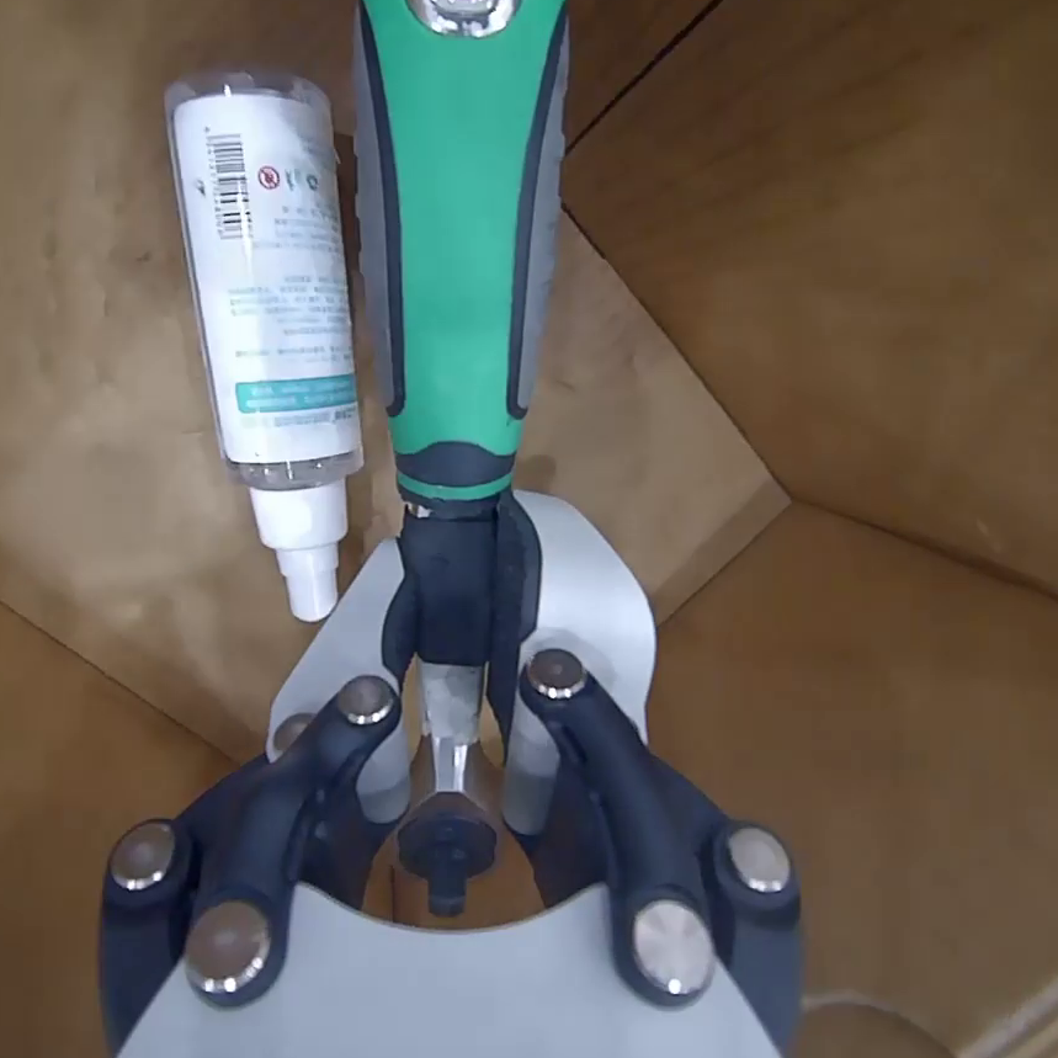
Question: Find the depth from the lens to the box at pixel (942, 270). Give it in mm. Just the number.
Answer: 104

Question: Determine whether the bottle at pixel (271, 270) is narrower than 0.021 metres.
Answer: no

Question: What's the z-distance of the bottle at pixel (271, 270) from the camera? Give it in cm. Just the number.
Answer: 14.8

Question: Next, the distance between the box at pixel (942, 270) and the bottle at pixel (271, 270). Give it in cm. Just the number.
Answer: 14.5

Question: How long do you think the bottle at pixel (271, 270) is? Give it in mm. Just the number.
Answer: 149

